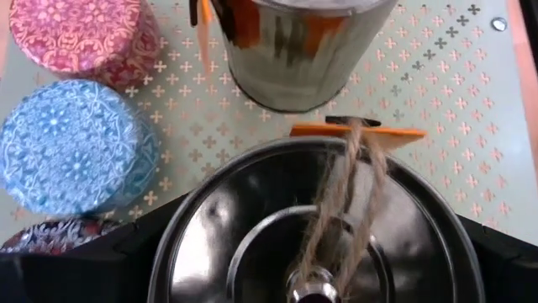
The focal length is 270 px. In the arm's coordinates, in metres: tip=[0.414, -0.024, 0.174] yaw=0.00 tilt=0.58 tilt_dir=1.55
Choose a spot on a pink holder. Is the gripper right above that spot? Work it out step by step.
Pink holder: at (88, 38)
Going straight down, the gripper lands at: (296, 201)
Gap right in the picture: about -0.097 m
Gap up in the picture: about 0.077 m
Picture right, in the arm's axes = (cos(yaw), sin(yaw)) = (cos(0.00), sin(0.00)) = (1.000, 0.000)
Picture up, in the arm's axes = (-sin(yaw), cos(yaw)) = (0.000, 1.000)
Move = gap right * picture right + gap up * picture up = -0.097 * (1.000, 0.000) + 0.077 * (0.000, 1.000) = (-0.097, 0.077) m
Target = tip + move = (0.414, -0.024) + (-0.097, 0.077) = (0.317, 0.053) m
Distance to move = sqrt((-0.097)^2 + 0.077^2) = 0.124 m
Lined up (within 0.02 m)? 0.124 >= 0.02, so no
